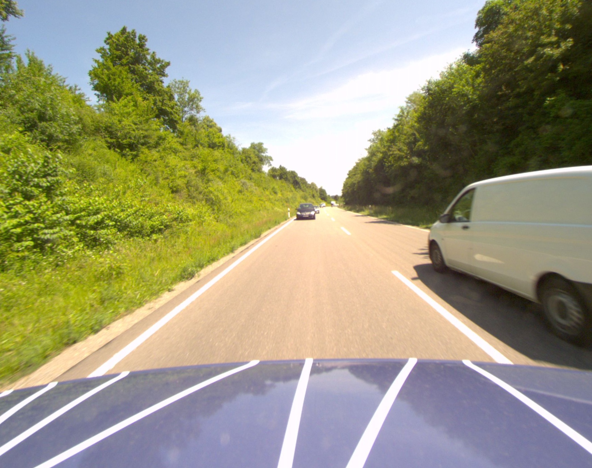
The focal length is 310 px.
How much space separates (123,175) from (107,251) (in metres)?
9.82

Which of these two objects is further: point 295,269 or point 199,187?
point 199,187

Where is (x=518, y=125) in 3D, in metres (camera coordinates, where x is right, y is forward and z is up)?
(12.80, 16.48, 6.20)

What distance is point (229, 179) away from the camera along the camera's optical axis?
4475 cm

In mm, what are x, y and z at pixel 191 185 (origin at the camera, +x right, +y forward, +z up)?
(-8408, 25000, 3959)

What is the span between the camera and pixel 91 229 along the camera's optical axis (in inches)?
439

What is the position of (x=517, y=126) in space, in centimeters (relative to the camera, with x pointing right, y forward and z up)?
(1426, 1852, 690)

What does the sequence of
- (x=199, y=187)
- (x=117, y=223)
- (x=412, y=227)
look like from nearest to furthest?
(x=117, y=223) < (x=412, y=227) < (x=199, y=187)

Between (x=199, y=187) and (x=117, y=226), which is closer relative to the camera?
(x=117, y=226)

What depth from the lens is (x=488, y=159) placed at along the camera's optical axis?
55.1ft

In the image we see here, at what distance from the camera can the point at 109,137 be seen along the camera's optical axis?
75.4ft

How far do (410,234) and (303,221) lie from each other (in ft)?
45.6

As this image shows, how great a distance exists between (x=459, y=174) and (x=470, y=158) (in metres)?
3.25

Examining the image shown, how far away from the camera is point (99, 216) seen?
11314 mm

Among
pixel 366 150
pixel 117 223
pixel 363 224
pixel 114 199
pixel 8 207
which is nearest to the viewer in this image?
pixel 8 207

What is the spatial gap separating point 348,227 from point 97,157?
54.6 ft

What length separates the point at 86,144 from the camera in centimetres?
1978

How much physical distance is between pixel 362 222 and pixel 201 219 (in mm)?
11721

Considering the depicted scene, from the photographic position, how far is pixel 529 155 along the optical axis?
567 inches

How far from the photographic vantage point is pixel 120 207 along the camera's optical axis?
1424cm

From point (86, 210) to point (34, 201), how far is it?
2349 mm

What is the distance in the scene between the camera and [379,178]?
160ft

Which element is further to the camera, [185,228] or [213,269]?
[185,228]
